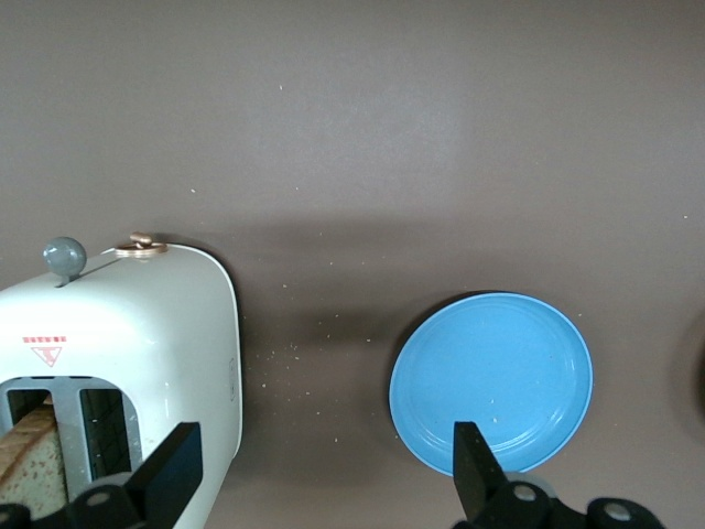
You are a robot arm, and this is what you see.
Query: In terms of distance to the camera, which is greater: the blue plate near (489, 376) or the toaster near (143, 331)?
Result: The blue plate is the farther one.
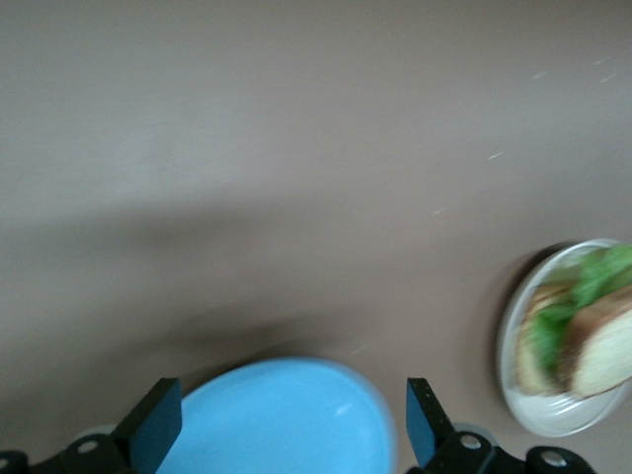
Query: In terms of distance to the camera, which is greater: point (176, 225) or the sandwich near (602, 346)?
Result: The sandwich near (602, 346) is the farther one.
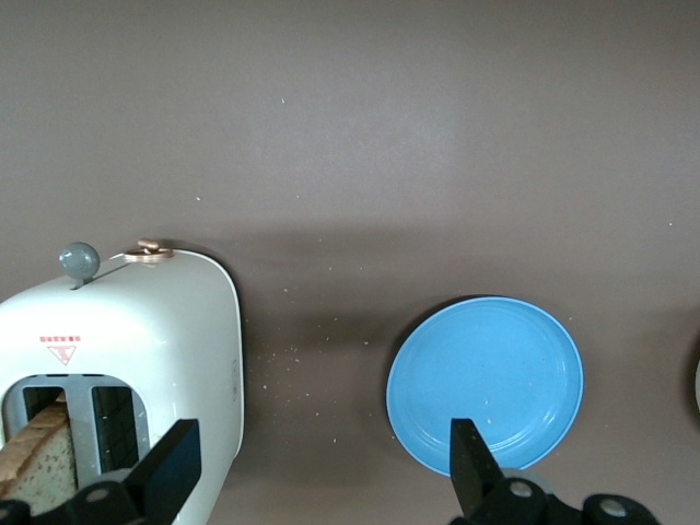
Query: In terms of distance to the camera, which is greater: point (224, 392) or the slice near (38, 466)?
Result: Point (224, 392) is the farther one.
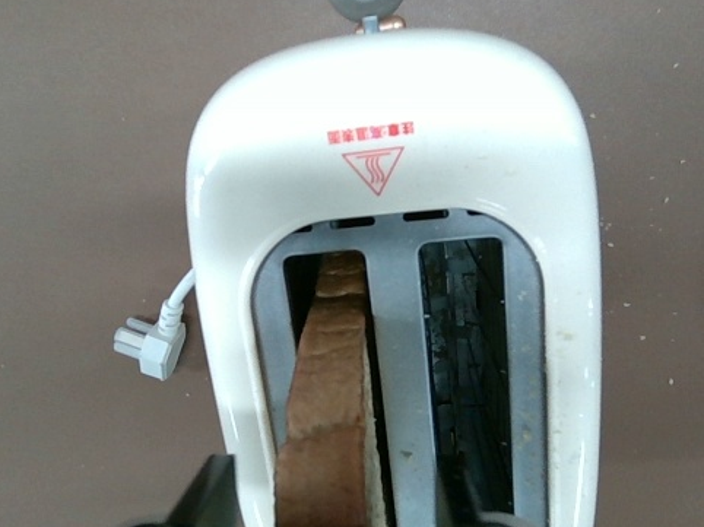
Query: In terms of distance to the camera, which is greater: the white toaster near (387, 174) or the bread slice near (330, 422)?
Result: The white toaster is the farther one.
